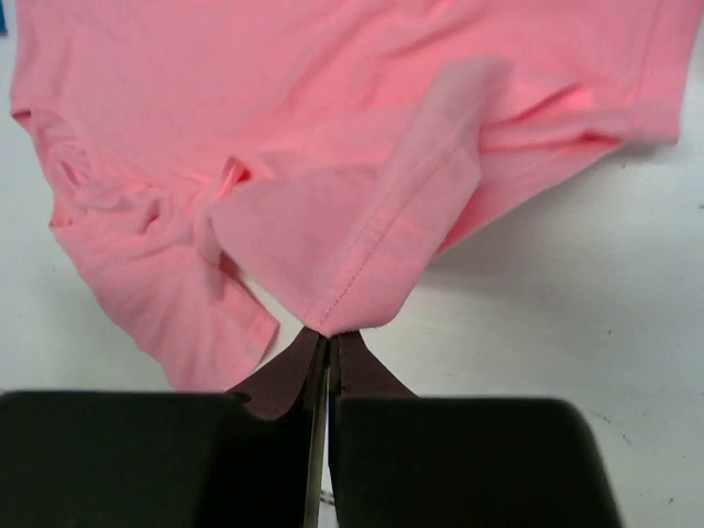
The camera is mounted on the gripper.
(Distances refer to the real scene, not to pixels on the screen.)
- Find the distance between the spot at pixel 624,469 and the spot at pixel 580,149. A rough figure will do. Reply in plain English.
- The spot at pixel 624,469 and the spot at pixel 580,149 sit about 24 centimeters from each other.
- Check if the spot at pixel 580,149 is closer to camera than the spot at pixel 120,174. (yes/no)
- Yes.
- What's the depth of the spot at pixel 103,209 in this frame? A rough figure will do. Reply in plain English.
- Measured from the camera, the spot at pixel 103,209 is 48 centimeters away.
